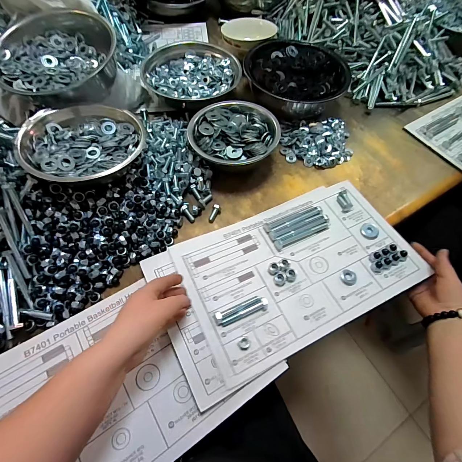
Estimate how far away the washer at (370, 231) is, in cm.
46.5
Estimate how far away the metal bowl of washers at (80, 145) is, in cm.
42.1
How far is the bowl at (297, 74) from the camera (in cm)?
61.7
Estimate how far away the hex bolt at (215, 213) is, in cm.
47.8
